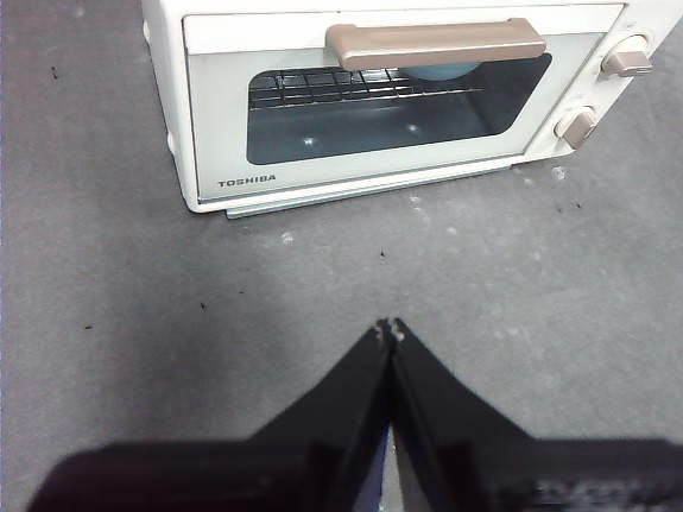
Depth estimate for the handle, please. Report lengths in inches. 12.1 in
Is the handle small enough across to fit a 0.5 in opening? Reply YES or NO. NO
